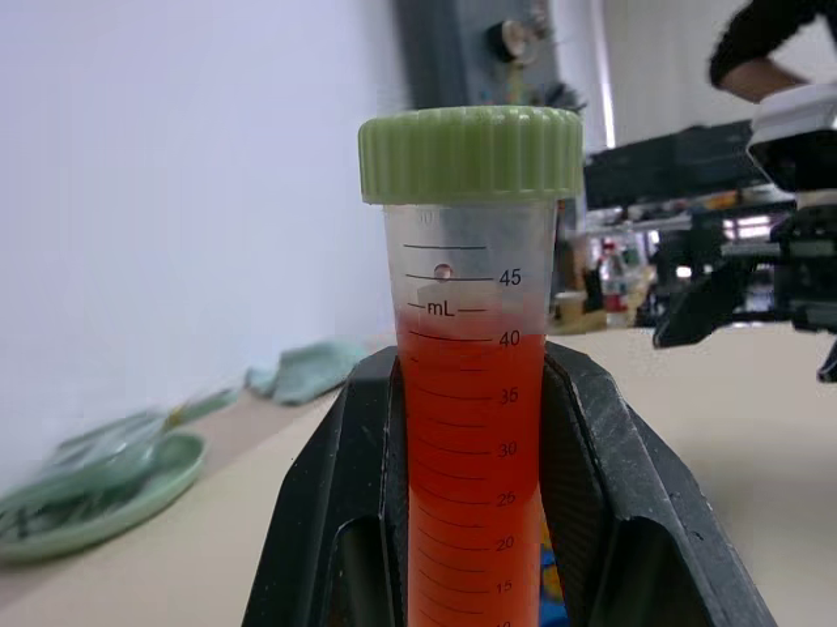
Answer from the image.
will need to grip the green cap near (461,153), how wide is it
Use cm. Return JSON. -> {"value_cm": 1.2}
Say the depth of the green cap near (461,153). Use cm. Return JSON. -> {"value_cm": 6.5}
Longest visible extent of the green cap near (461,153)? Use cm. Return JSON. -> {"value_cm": 3.1}
